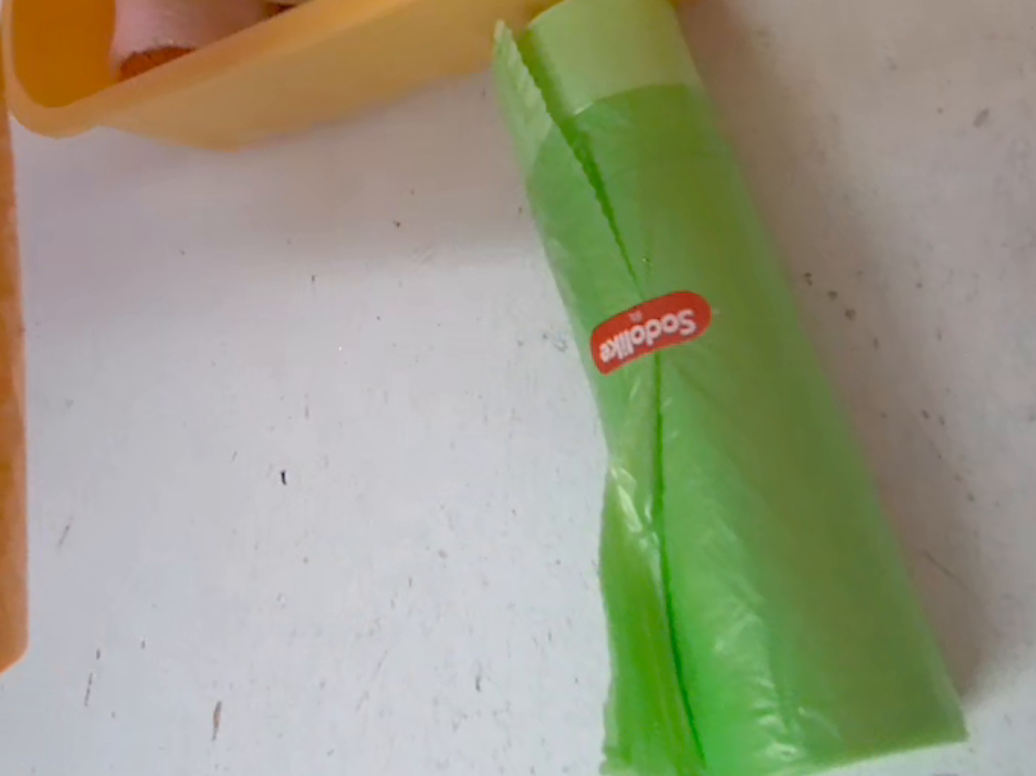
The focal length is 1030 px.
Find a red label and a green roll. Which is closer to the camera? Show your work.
Red label: pixel (671, 316), depth ≈ 19.4 cm
Green roll: pixel (783, 672), depth ≈ 16.6 cm
Depths: 16.6 < 19.4
Closer: green roll
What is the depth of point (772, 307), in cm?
19.5
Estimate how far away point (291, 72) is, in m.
0.256
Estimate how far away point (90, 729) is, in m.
0.348
